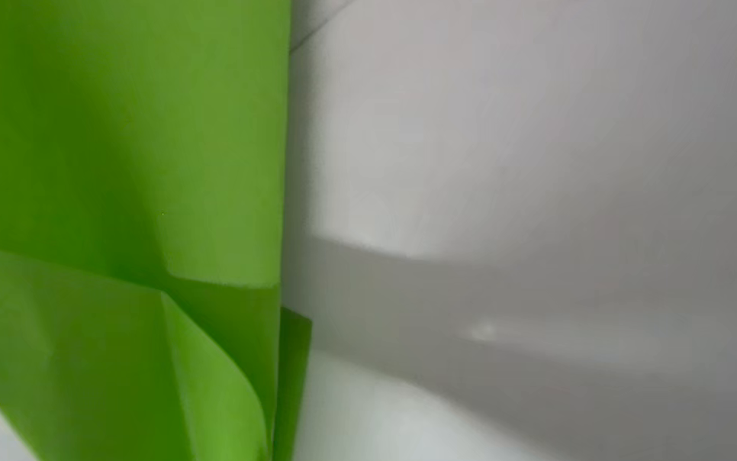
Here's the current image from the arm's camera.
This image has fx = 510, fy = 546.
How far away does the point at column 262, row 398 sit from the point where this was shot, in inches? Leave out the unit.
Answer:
4.5
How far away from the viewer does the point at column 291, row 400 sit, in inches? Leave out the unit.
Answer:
4.9
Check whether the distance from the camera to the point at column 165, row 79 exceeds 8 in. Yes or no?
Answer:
no
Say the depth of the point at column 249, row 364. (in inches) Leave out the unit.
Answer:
4.5
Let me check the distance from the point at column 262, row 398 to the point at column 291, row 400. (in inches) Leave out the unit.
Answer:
0.5
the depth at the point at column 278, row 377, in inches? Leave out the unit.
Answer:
4.8
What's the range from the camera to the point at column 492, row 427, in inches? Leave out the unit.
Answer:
4.2
